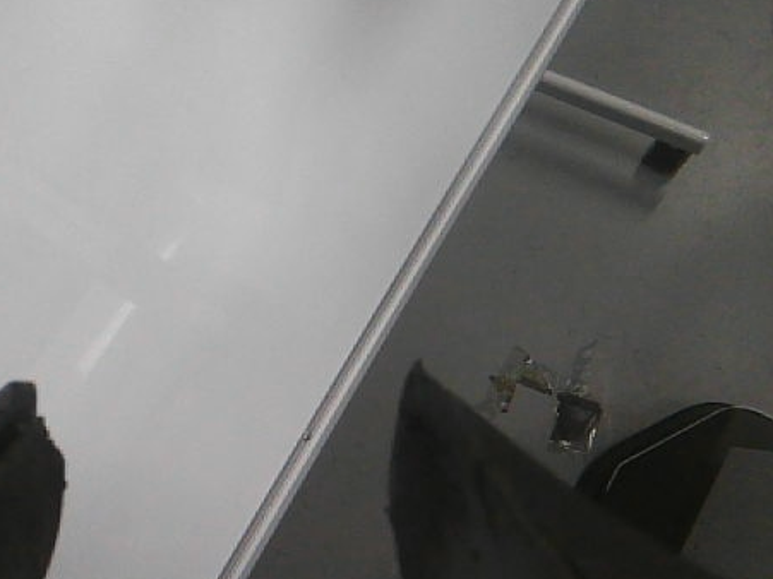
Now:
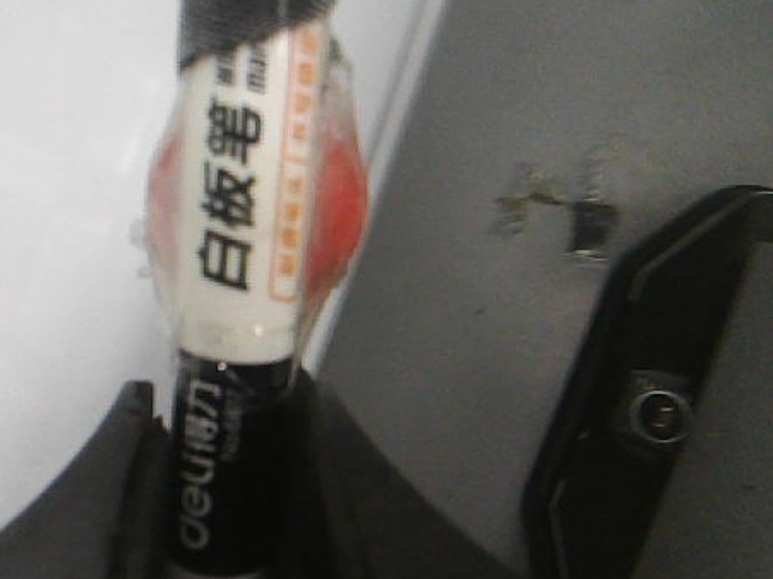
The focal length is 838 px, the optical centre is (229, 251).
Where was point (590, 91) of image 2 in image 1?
[591, 294]
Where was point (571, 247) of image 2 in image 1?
[553, 435]
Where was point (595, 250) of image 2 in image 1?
[575, 442]
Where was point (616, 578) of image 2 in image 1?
out of view
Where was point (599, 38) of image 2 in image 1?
[604, 249]
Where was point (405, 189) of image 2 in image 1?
[407, 345]
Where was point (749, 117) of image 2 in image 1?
[733, 348]
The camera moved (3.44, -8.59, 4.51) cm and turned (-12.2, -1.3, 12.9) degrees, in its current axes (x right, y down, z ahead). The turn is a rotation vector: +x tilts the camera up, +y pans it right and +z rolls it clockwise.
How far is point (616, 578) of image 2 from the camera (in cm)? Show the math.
In image 1: out of view, so can't triangulate
Depth by eye ≈ 78.1 cm
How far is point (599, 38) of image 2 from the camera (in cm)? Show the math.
In image 1: (604, 249)
Lens distortion: small
Without the rotation = (604, 249) rotated by (12.2, 1.3, -12.9) degrees = (610, -23)
Shift in y = -23 - 38 = -61 px
Pixels from centre = -23 - 251 = -274 px
Depth = (focal length × move down - pixels from centre × move ahead) / shift = (838 × (-8.59) - (-274) × 4.51) / (-61) = (-7198.42 - (-1235.74)) / (-61) = -5962.68 / (-61) = 97.7 cm
